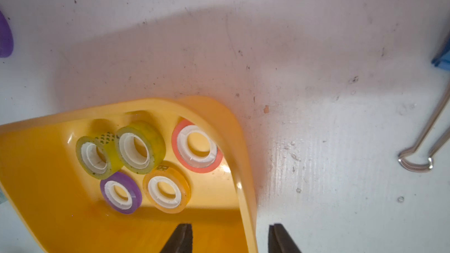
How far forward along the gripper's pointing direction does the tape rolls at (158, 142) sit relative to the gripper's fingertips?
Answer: 9 centimetres
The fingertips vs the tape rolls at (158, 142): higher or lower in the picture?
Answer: Lower
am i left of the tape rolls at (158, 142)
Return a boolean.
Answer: False
